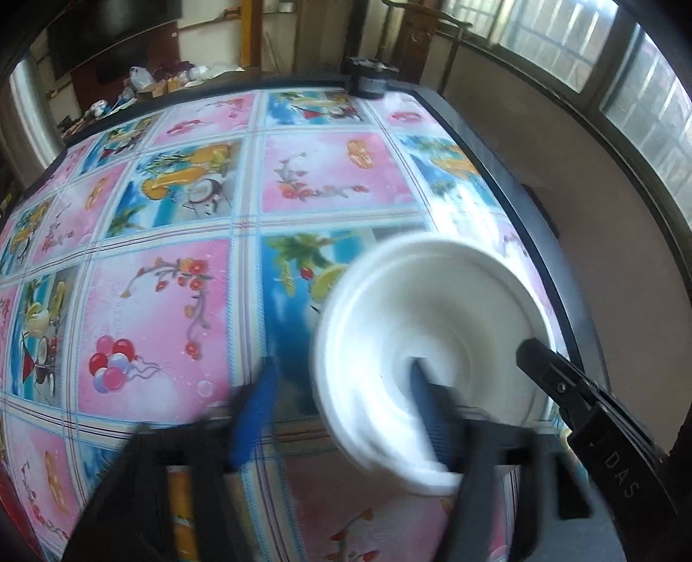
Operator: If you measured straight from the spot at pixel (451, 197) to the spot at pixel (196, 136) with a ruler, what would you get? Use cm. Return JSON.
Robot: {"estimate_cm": 28.5}
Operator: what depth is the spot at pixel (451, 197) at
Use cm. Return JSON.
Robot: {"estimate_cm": 22.1}
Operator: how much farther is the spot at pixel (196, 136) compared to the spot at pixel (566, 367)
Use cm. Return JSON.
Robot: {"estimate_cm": 14.3}
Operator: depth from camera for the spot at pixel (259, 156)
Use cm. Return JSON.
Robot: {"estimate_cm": 22.2}
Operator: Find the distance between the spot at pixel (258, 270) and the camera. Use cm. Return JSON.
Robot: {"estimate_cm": 16.7}
